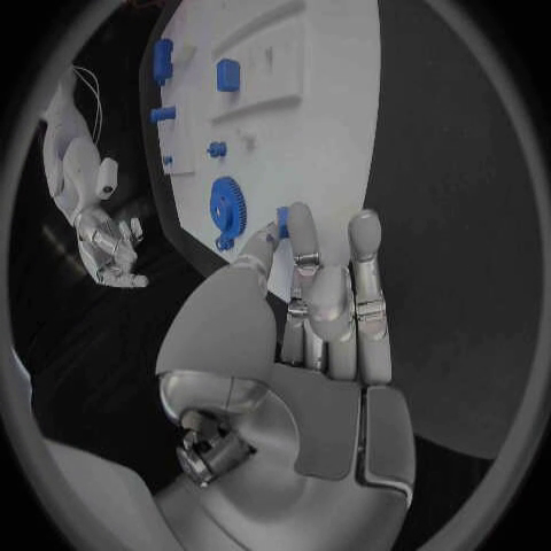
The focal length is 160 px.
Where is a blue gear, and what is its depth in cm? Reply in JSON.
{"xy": [229, 211], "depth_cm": 15.9}
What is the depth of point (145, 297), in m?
0.805
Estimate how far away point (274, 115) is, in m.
0.099
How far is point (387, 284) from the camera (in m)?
0.105
